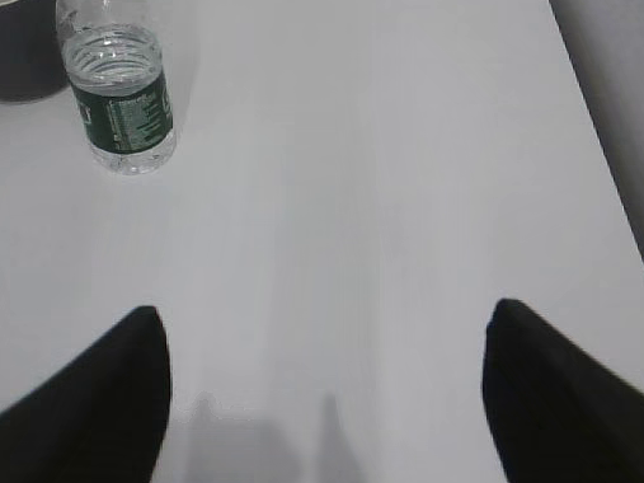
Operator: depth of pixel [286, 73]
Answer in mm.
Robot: It's roughly 557 millimeters from the lens.
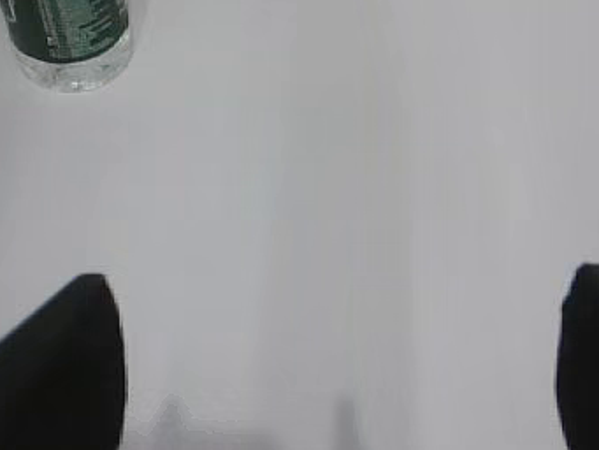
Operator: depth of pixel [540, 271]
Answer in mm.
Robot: It's roughly 410 millimeters from the lens.
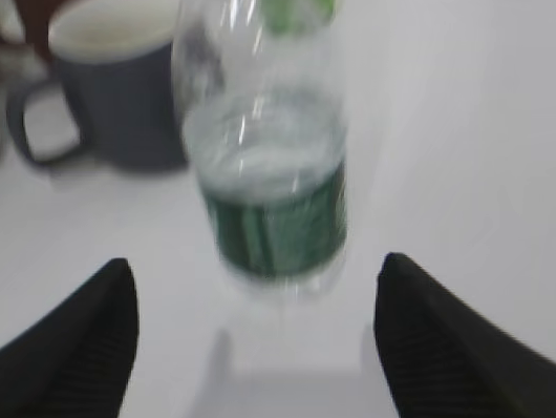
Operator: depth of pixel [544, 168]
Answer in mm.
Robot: It's roughly 258 millimeters from the lens.
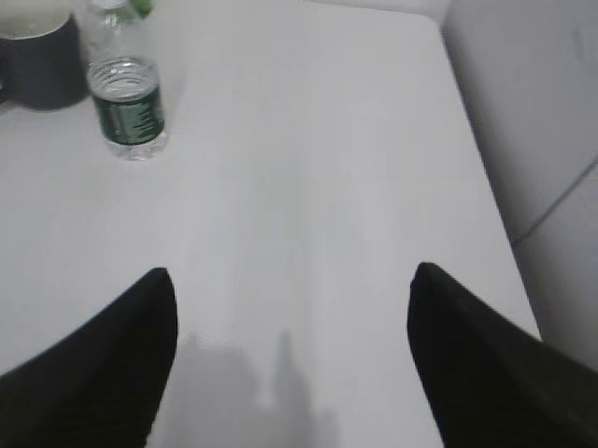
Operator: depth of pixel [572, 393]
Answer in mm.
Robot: It's roughly 67 millimeters from the lens.
